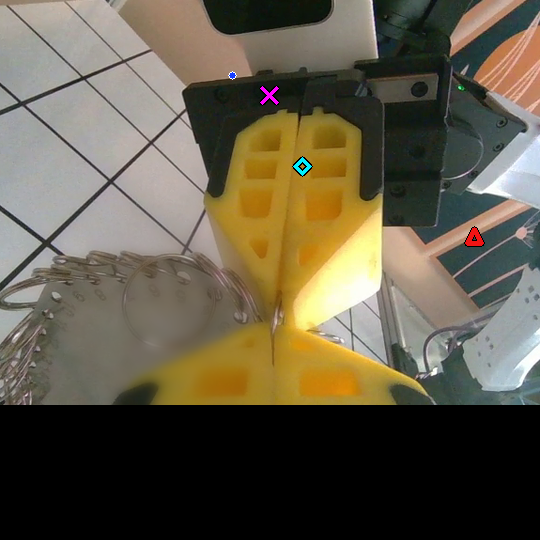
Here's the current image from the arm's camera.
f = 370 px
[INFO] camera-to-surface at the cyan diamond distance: 11.0 centimetres.
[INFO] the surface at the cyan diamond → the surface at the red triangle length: 79.7 centimetres.
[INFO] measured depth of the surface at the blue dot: 66.6 centimetres.
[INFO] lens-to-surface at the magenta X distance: 14.4 centimetres.
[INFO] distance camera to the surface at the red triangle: 78.1 centimetres.
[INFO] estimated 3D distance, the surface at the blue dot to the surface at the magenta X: 55.8 centimetres.
